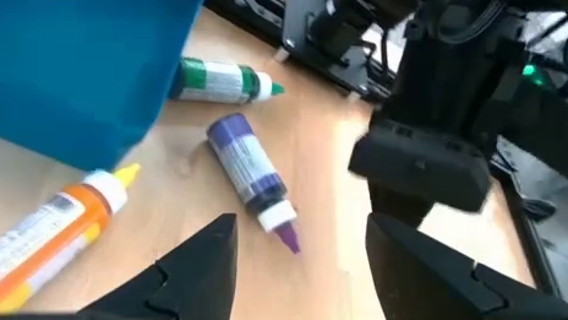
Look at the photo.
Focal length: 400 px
If this photo were flipped horizontally, which side of the purple-capped bottle at 251,178 would the orange bottle at 25,243 appear on, right or left?
=> right
Adding atmospheric haze in post, where far objects fade toward gray, which of the orange bottle at 25,243 or the purple-capped bottle at 251,178 would fade more toward gray?
=> the purple-capped bottle
The orange bottle at 25,243 lands on which side, left or right, if the image is flipped side-to-side?
=> right
